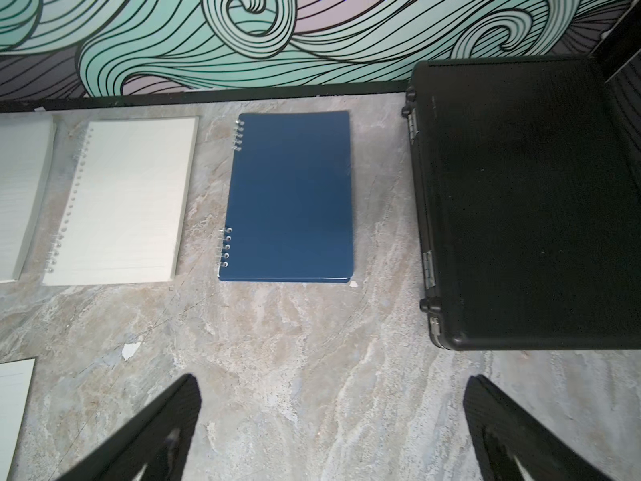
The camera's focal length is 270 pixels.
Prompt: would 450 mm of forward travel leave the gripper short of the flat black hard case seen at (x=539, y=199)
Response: no

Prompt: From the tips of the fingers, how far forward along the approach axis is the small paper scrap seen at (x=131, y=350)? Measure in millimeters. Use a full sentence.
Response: The forward offset of the small paper scrap seen at (x=131, y=350) from the gripper's fingertips along the gripper's pointing direction is 143 mm.

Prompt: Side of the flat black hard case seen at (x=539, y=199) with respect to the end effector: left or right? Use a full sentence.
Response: To center on the flat black hard case seen at (x=539, y=199), the arm must translate right.

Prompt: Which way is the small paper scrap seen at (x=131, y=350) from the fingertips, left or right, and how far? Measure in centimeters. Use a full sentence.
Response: To line the gripper up with the small paper scrap seen at (x=131, y=350), it needs to move 21.0 cm left.

